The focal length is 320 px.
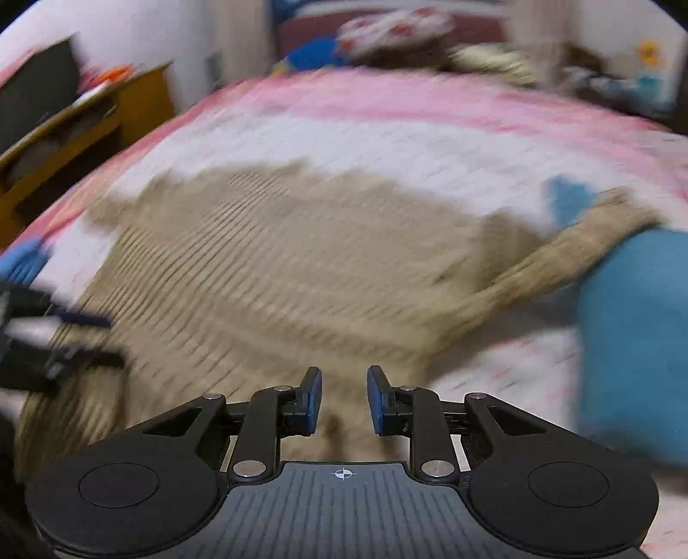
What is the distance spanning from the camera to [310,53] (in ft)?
5.08

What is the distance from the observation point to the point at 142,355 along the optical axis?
0.21 metres

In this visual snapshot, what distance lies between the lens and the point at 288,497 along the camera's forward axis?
4.9cm

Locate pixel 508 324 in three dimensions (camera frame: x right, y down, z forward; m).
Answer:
(0.125, 0.022, 0.221)

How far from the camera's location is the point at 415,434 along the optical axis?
0.229ft

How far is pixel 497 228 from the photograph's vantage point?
0.688 feet

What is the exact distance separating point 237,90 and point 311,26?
1.24 metres

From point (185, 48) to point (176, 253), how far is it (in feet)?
7.86

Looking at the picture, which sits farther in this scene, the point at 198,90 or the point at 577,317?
the point at 198,90

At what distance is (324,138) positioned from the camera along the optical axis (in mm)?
504

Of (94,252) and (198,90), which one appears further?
(198,90)

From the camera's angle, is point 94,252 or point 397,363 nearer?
point 397,363

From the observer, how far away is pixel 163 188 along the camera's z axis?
15.07 inches

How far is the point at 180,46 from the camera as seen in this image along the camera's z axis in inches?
60.58

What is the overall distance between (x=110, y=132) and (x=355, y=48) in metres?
1.25

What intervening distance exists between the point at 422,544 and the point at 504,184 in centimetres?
43.1

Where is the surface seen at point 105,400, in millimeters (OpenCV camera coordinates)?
(-188, 82, 191)
